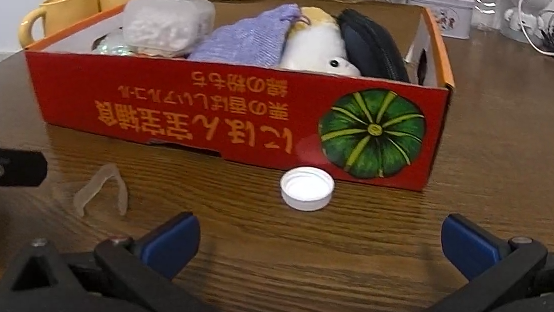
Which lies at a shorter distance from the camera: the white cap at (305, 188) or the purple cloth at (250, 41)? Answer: the white cap
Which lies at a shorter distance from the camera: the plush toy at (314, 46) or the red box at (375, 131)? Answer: the red box
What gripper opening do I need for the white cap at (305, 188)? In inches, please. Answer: approx. 1.2 inches
